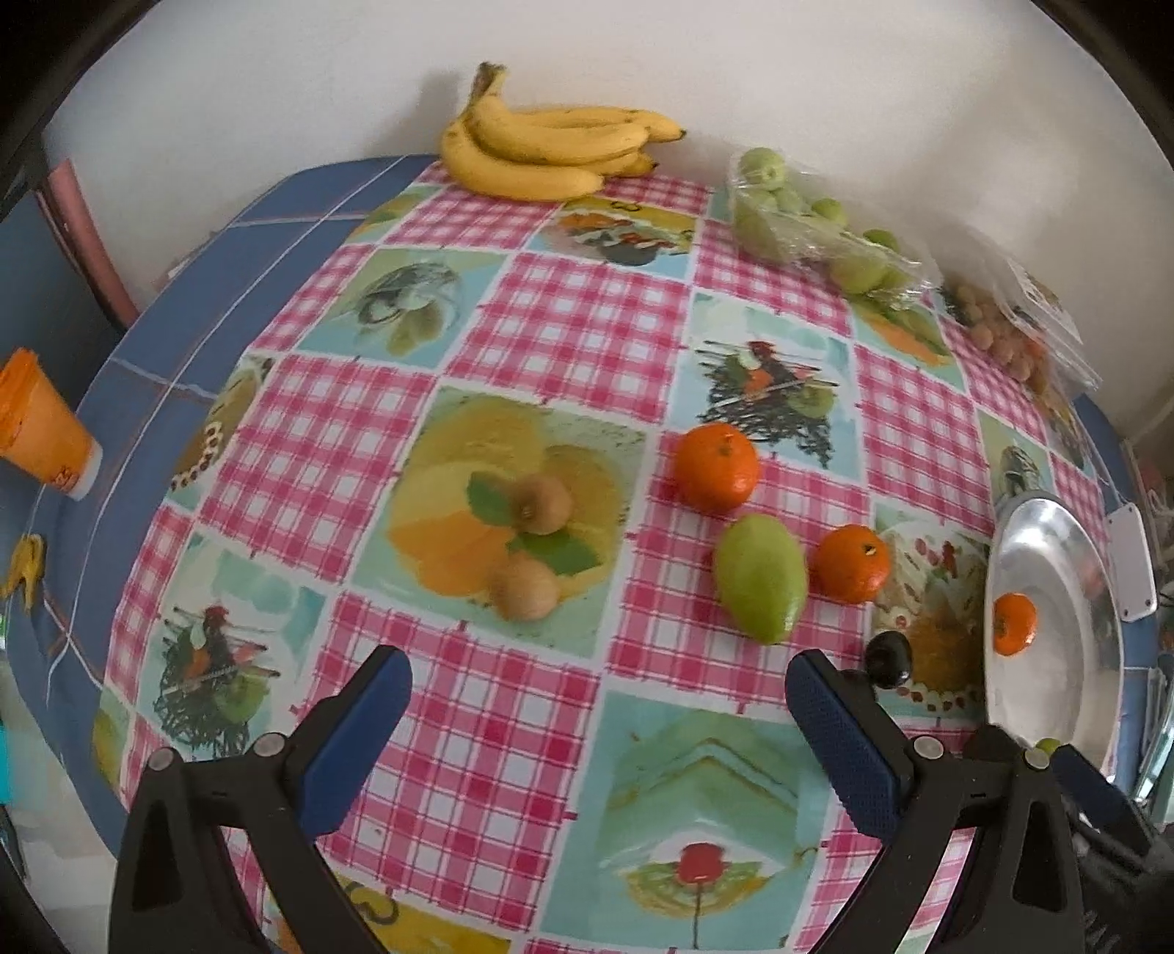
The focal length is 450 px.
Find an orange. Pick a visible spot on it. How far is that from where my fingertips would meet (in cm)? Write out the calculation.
Where the fingertips would meet: at (593, 633), depth ≈ 13.1 cm
Orange: at (715, 468), depth ≈ 18.0 cm
Forward = object depth - fingertip depth = 18.0 - 13.1 = 4.9 cm
Right of the fingertips ≈ 5.0 cm
Down from the fingertips ≈ -5.4 cm
Total distance = sqrt(forward^2 + right^2 + down^2) = sqrt(4.9^2 + 5.0^2 + (-5.4)^2) = 8.8 cm
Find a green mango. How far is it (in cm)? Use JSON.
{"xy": [760, 571], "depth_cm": 16.1}
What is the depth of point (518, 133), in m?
0.269
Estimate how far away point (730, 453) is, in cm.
18.1
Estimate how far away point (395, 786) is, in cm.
14.6
